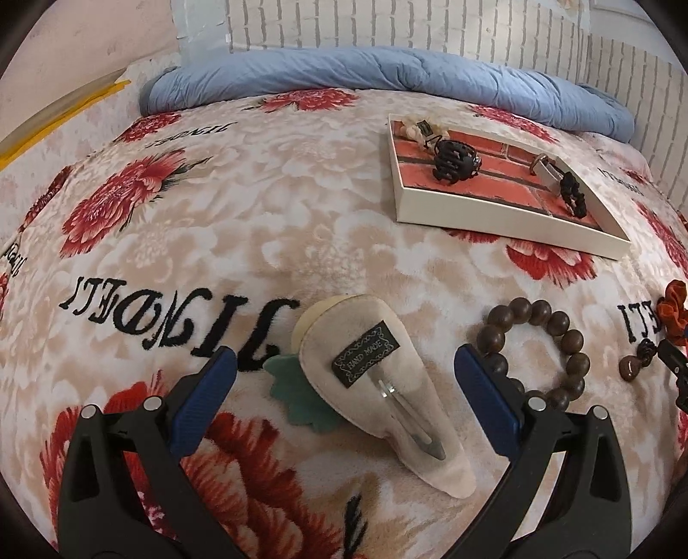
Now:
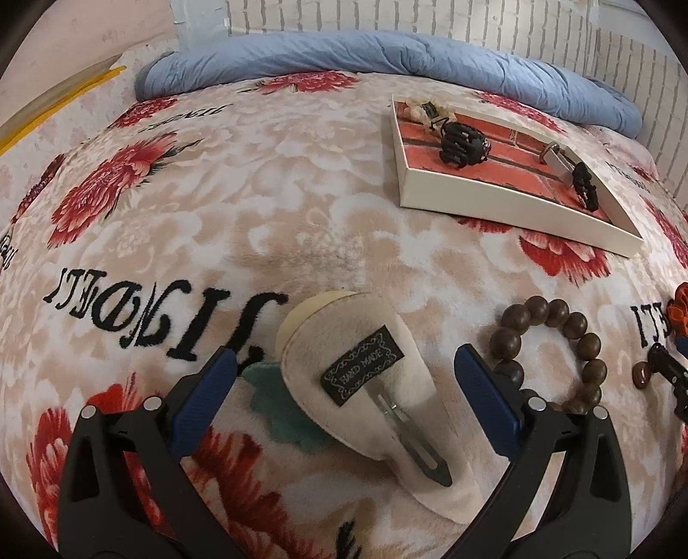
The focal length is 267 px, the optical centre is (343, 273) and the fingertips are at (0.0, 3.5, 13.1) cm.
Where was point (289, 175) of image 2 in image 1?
[296, 194]
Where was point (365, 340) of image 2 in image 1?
[367, 333]
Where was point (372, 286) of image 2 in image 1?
[372, 293]
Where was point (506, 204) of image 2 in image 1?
[495, 216]
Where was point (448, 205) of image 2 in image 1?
[440, 219]
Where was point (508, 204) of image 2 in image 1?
[498, 216]
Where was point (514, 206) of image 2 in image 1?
[501, 218]
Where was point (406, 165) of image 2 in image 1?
[401, 184]
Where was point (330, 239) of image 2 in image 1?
[334, 252]
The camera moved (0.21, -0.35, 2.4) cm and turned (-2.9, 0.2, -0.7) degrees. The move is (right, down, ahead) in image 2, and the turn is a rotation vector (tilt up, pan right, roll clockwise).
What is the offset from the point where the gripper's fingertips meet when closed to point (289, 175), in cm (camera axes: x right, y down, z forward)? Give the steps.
In image 1: (296, 194)
Lens distortion: small
With the camera's turn undone = (296, 194) rotated by (2.9, -0.2, 0.7) degrees = (295, 178)
Parallax in x = 295 - 289 = 6 px, too small to triangulate
Estimated depth ≈ 22.8 cm
Right of the camera ≈ -4.9 cm
Down from the camera ≈ -9.0 cm
Offset = (right, down, depth) - fingertips = (-4.9, -9.0, 22.8) - (0.0, 3.5, 13.1) = (-4.9, -12.5, 9.7) cm
Would the fingertips close on that exact spot? no
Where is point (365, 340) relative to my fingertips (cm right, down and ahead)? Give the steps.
In image 1: (367, 333)
Lens distortion: small
With the camera's turn undone = (367, 333) rotated by (2.9, -0.2, 0.7) degrees = (365, 319)
Parallax in y = 319 - 340 = -21 px
Pixels from centre = 319 - 273 = 46 px
Depth = (focal length × move down - pixels from centre × move ahead) / parallax = (267 × (-0.35) - 46 × 2.4) / (-21) = (-93.45 - 110.4) / (-21) = -203.85 / (-21) = 9.7 cm
Right of the camera = (x - centre x) × depth / focal length = (365 - 343) × 9.7 / 267 = 0.8 cm
Down from the camera = (y - centre y) × depth / focal length = (340 - 273) × 9.7 / 267 = 2.4 cm
Offset = (right, down, depth) - fingertips = (0.8, 2.4, 9.7) - (0.0, 3.5, 13.1) = (0.8, -1.1, -3.4) cm
Would the fingertips close on that exact spot? no
